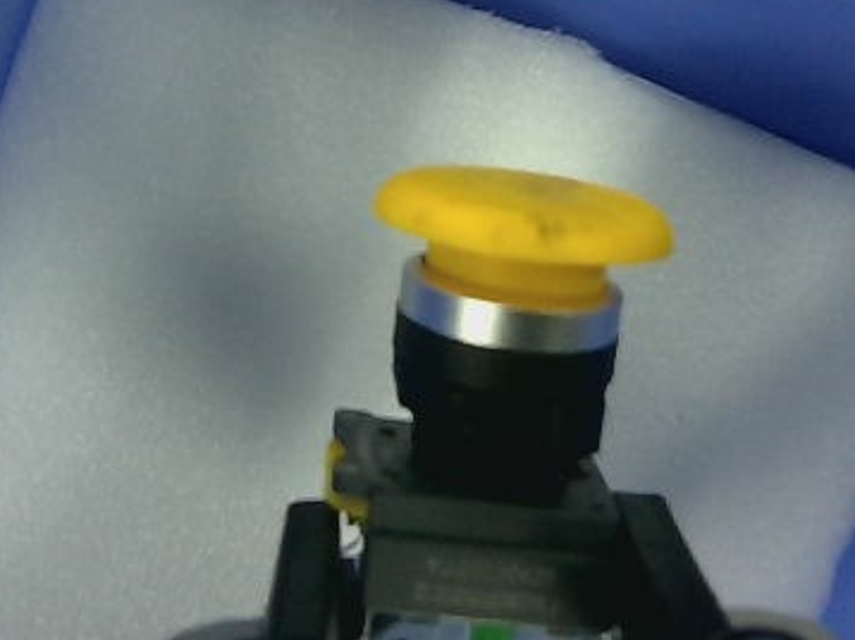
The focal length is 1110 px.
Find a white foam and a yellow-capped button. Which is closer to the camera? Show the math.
White foam: pixel (165, 287), depth ≈ 19.1 cm
Yellow-capped button: pixel (533, 240), depth ≈ 14.6 cm
Depths: 14.6 < 19.1
Answer: yellow-capped button
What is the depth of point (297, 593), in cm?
13.0
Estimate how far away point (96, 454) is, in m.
0.20
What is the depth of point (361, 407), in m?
0.20
